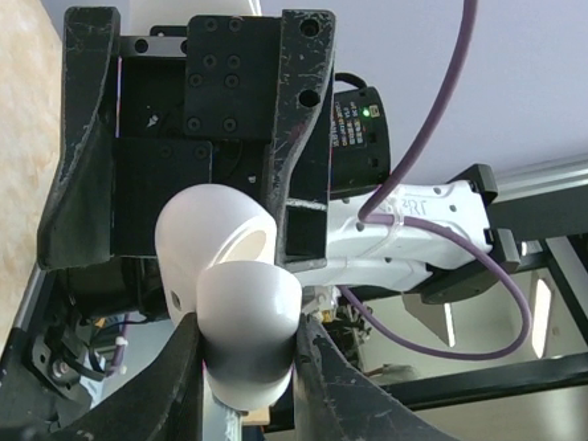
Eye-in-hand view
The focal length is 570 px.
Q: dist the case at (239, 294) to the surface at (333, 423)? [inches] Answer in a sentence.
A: The distance of the case at (239, 294) from the surface at (333, 423) is about 1.7 inches.
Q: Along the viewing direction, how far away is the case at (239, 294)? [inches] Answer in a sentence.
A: Seen from the camera, the case at (239, 294) lies at a depth of 4.7 inches.
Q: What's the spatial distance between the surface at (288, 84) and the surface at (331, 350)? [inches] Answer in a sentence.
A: The surface at (331, 350) lies at a distance from the surface at (288, 84) of about 5.0 inches.
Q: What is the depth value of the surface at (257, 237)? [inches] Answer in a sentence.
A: From the lens, the surface at (257, 237) is about 5.3 inches away.
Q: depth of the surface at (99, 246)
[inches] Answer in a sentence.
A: The picture puts the surface at (99, 246) at a depth of 8.2 inches.
